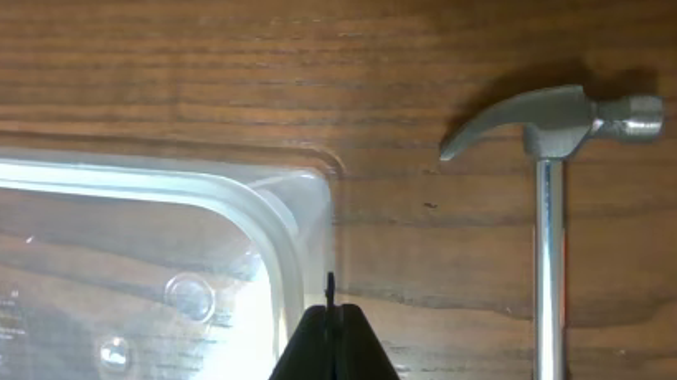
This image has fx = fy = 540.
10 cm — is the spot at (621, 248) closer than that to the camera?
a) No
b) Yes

a

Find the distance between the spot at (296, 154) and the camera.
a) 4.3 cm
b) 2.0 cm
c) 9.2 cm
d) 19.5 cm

d

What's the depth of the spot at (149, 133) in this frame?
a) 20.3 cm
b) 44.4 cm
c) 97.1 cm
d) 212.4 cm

a

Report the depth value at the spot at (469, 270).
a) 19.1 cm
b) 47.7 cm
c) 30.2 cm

a

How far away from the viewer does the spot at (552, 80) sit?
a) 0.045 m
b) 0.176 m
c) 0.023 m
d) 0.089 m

b

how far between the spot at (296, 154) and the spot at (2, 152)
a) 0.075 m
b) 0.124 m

b

